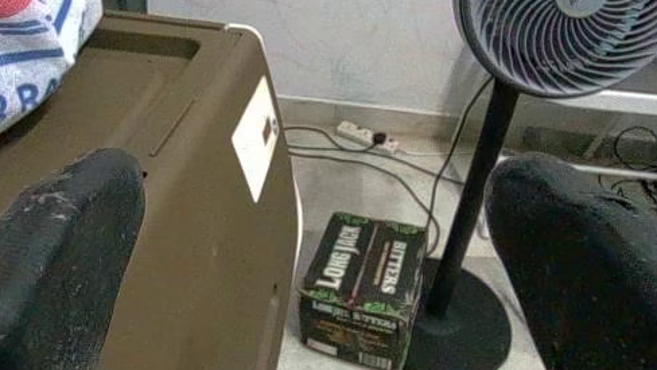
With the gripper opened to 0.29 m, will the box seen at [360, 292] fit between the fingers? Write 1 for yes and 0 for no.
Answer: 1
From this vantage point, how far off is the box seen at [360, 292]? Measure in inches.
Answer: Approximately 35.9 in.
